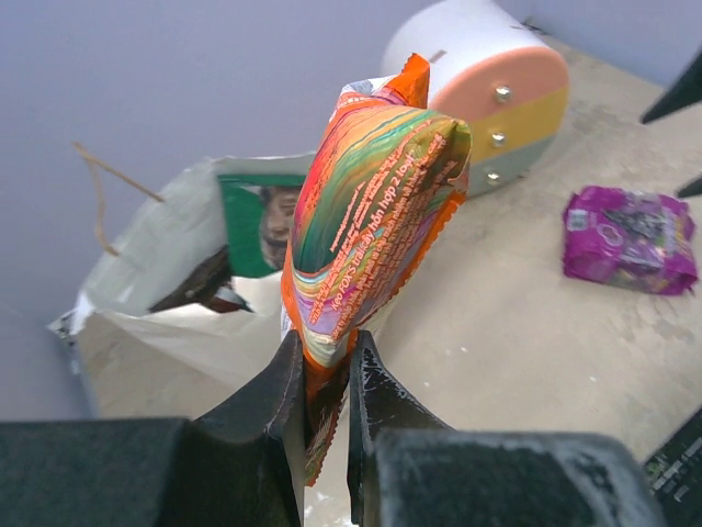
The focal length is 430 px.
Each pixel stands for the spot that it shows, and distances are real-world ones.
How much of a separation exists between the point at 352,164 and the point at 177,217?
0.416 meters

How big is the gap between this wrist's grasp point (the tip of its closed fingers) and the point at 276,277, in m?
0.216

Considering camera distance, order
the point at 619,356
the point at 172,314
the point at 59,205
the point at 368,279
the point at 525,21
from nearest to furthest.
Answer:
the point at 368,279
the point at 172,314
the point at 619,356
the point at 59,205
the point at 525,21

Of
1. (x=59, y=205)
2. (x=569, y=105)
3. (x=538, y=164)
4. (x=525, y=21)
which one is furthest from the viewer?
(x=525, y=21)

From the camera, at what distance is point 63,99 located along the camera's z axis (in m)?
0.552

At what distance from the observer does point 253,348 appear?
397mm

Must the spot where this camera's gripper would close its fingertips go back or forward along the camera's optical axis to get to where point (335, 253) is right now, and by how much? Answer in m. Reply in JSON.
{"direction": "back", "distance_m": 0.041}

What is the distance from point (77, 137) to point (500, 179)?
2.075 feet

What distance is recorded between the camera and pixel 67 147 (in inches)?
23.28

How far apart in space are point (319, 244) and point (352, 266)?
14mm

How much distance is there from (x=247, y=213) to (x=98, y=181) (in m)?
0.316

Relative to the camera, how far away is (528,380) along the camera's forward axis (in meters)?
0.559

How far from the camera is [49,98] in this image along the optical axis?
1.780 ft

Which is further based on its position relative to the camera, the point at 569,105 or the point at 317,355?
the point at 569,105

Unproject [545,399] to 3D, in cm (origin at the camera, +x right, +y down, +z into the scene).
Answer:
(24.2, 16.9, 54.3)

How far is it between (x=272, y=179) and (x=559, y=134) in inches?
22.30

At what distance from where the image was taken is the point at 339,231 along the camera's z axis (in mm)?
106

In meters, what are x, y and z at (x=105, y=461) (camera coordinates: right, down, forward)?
(-0.018, 0.014, 0.031)

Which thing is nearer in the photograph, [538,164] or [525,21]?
[538,164]

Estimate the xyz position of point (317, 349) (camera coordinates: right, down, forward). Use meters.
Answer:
(-0.010, 0.022, 0.114)

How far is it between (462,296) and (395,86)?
492mm

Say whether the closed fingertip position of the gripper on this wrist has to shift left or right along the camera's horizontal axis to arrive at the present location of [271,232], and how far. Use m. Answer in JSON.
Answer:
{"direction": "left", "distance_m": 0.093}

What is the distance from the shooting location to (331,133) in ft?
0.414

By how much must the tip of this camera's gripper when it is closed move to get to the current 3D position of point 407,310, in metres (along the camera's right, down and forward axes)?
(0.084, 0.039, 0.491)

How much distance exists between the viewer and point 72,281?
72.9cm

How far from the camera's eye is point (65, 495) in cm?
3.0

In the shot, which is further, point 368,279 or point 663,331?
point 663,331
